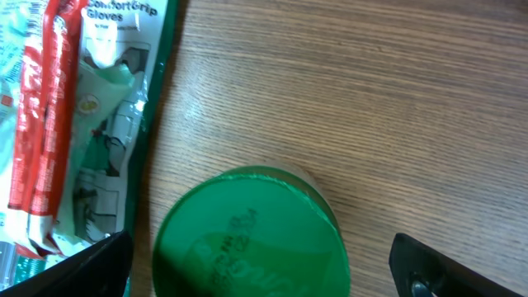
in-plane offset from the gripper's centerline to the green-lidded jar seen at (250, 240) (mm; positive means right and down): [-3, -11]
